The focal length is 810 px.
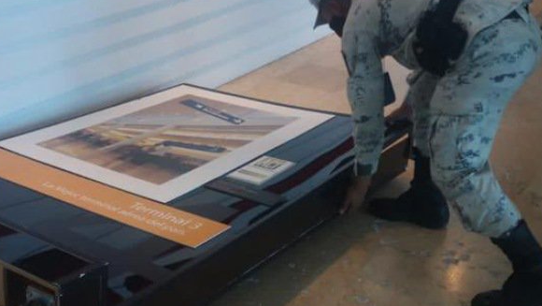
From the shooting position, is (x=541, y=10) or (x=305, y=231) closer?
(x=305, y=231)

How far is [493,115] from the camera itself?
2.02 meters

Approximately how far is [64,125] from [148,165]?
16.9 inches

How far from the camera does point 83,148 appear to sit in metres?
2.44

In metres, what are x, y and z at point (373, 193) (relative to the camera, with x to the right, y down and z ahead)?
(0.34, 0.13, 2.69)

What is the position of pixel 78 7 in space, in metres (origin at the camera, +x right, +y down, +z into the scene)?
(-0.66, -0.50, 2.76)

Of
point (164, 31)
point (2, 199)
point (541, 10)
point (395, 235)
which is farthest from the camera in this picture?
point (541, 10)

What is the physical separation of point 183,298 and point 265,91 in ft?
6.31

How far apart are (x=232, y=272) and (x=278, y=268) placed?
0.86ft

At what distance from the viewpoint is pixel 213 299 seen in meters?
1.95

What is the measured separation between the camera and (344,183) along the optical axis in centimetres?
239

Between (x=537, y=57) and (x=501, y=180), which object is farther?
(x=501, y=180)

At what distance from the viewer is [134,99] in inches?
117

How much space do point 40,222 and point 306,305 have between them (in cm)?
70

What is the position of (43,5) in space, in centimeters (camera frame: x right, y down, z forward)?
(-74, -48, 262)

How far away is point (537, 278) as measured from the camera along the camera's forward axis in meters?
2.00

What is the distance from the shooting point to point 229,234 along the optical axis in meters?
1.96

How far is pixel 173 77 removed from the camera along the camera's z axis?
3.37 m

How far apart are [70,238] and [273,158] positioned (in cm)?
76

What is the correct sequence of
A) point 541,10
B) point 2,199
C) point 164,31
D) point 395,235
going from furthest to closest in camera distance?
point 541,10
point 164,31
point 395,235
point 2,199

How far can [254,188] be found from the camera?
222 cm

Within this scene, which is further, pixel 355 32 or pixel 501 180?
pixel 501 180

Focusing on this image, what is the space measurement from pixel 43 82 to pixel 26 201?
76cm
